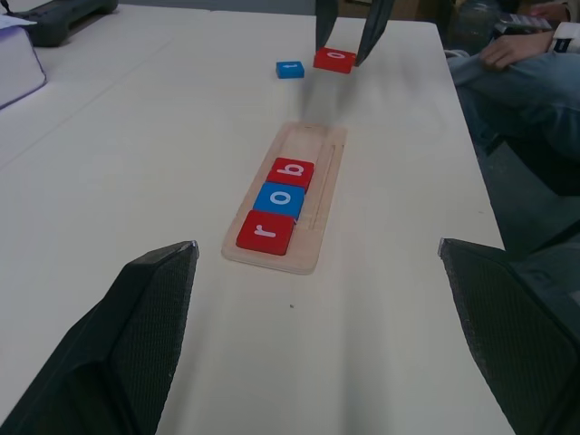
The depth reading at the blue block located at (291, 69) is 41.9 centimeters.
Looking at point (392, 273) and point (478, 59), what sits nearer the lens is point (392, 273).
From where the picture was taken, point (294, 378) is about 17.3 centimeters away.
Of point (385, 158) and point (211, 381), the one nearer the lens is point (211, 381).
